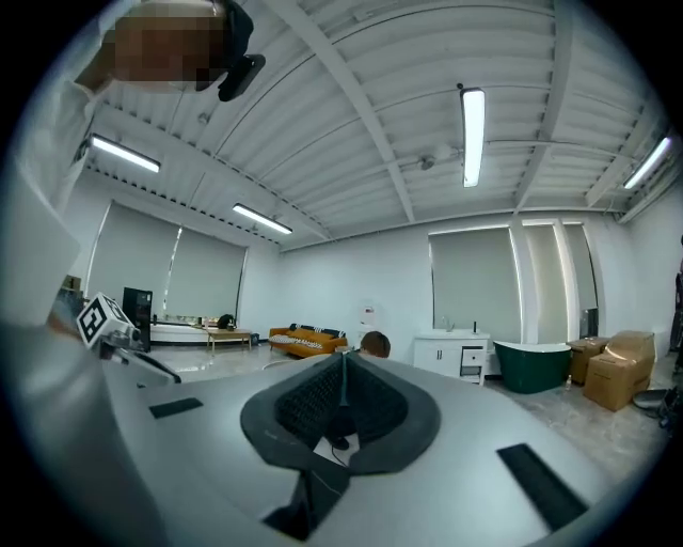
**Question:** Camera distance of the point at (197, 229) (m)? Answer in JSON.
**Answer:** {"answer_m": 2.89}

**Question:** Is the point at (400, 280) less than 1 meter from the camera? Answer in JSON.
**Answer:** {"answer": false}

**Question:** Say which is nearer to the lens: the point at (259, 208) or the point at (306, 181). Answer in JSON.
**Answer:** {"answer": "point at (306, 181)"}

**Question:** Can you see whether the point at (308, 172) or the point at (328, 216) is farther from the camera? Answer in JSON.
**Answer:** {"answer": "point at (328, 216)"}

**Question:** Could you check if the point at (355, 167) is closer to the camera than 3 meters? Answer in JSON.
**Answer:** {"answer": true}

